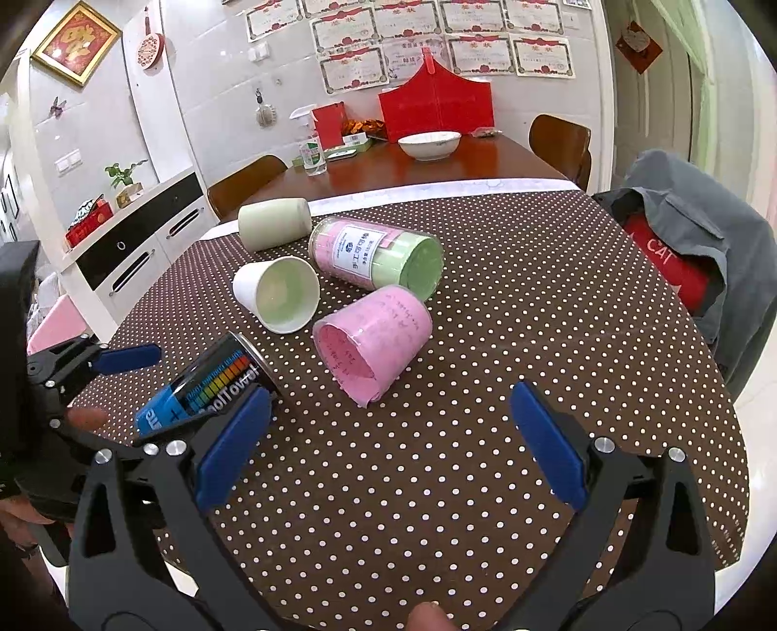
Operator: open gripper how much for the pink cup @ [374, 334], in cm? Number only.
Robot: 6.0
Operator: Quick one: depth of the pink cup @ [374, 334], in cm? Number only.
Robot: 19.3
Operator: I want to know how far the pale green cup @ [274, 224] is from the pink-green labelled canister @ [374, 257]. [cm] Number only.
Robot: 23.6
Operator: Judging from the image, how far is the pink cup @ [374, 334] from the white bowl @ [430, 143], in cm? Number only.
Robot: 63.1
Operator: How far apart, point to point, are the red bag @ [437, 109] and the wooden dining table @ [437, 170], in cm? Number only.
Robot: 49.4
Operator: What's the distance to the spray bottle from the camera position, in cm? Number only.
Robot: 76.9
